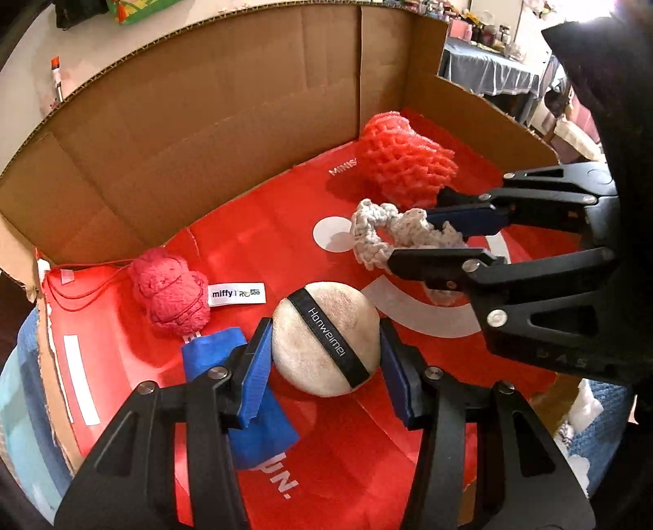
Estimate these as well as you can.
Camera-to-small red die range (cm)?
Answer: not found
Give the pixel coordinates of a white tag.
Answer: (236, 292)
Range to the surface at (203, 305) (cm)?
Answer: 13
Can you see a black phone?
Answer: no
